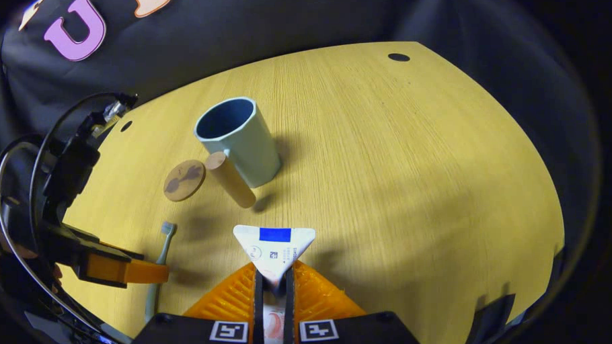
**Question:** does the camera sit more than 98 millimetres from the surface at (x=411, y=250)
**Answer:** yes

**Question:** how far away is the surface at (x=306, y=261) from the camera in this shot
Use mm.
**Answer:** 195

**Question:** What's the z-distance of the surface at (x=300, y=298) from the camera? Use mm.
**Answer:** 96

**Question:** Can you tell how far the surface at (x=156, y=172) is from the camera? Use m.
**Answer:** 0.327

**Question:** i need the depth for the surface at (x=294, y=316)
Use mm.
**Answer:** 79

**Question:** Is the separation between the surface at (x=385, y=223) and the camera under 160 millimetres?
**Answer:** no

